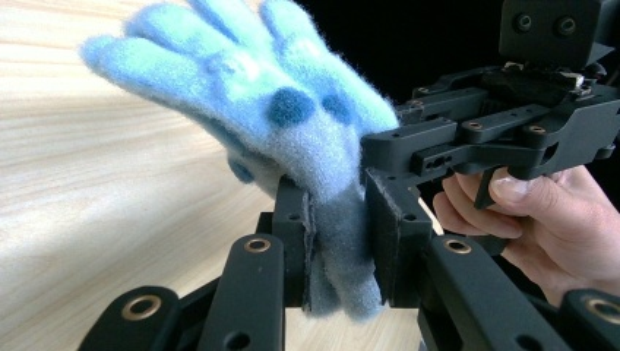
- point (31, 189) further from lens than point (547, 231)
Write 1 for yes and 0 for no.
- 0
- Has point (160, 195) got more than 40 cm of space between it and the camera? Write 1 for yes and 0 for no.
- 0
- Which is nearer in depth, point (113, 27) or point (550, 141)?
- point (550, 141)
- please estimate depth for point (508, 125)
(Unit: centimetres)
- approx. 13.3 cm
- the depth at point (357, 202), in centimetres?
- approx. 9.4 cm
